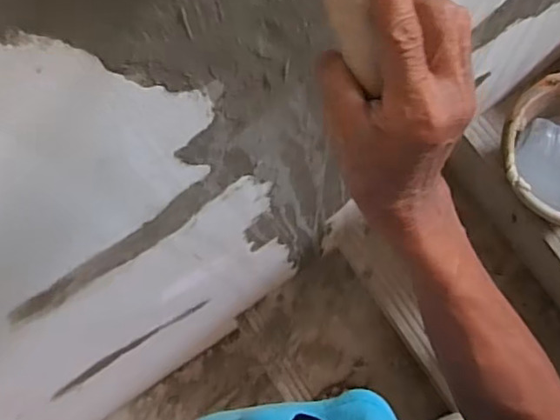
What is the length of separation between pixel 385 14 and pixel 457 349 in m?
0.233

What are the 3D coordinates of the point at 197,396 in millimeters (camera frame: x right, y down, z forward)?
(-189, 444, 1499)

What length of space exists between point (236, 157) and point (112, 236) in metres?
0.125

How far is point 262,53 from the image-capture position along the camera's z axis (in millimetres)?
408

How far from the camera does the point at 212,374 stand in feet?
4.913

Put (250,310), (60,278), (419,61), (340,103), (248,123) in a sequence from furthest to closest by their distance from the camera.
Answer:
1. (250,310)
2. (60,278)
3. (248,123)
4. (340,103)
5. (419,61)

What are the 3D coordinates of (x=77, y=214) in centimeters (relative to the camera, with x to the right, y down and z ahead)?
(-14.8, 0.2, 46.5)

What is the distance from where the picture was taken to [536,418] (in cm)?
38.1

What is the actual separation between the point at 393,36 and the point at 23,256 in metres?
0.340

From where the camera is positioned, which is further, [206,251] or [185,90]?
[206,251]

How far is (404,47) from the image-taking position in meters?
0.265

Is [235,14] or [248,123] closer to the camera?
[235,14]

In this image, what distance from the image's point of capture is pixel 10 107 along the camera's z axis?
31.2 centimetres

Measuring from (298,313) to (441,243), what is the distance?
39.14 inches

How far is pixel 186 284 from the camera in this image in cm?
86.0

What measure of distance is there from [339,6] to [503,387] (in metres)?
0.266

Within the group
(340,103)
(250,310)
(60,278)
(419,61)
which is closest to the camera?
(419,61)

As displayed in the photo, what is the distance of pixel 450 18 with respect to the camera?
0.280 meters

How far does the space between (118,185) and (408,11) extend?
10.81 inches

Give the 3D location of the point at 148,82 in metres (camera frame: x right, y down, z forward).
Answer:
(-0.078, -0.078, 0.362)

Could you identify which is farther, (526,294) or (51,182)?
(526,294)

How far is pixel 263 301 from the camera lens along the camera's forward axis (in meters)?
1.344

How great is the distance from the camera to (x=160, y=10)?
1.019ft
